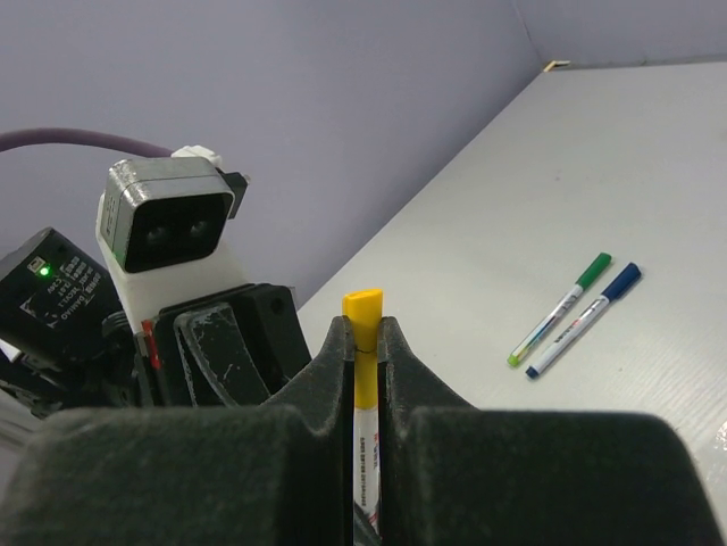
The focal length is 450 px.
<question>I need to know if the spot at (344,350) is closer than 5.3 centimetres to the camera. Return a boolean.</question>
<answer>False</answer>
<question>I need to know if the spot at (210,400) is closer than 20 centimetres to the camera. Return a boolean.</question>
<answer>True</answer>
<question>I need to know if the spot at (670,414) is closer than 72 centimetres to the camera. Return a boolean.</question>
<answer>True</answer>
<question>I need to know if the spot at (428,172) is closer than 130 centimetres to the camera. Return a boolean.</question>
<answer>True</answer>
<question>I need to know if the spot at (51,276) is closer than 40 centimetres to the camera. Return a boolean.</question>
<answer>True</answer>
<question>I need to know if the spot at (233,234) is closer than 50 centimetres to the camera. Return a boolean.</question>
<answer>False</answer>
